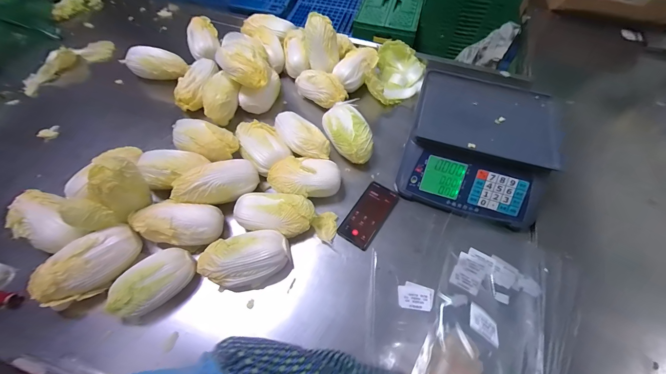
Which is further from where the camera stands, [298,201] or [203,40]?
[203,40]

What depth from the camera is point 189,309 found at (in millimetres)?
610

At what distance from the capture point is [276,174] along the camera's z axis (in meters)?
0.676

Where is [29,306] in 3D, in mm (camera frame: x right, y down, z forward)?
(-608, 239, 580)

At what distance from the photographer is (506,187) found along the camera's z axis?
662mm

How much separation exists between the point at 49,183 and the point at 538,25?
5.870 ft

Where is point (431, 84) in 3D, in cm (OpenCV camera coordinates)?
(25.4, -26.5, 74.2)

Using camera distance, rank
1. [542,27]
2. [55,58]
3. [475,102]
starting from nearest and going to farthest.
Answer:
1. [475,102]
2. [55,58]
3. [542,27]

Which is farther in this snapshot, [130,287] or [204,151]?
[204,151]

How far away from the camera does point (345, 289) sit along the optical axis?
0.615m

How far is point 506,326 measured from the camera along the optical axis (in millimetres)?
574

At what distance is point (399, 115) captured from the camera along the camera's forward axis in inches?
34.43

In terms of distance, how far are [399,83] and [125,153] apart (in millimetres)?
787

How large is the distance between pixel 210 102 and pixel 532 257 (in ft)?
2.871

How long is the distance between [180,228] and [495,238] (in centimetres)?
69.4

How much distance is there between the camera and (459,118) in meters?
0.705

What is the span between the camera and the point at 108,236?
56.3cm

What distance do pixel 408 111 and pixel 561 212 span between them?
917mm

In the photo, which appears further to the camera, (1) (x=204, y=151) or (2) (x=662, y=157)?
(2) (x=662, y=157)

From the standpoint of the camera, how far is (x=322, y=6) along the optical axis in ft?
8.208

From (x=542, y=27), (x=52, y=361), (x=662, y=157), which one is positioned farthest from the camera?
(x=542, y=27)

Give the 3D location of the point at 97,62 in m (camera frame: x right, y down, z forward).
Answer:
(-0.768, -0.408, 0.942)

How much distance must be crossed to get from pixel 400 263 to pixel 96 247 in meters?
0.609
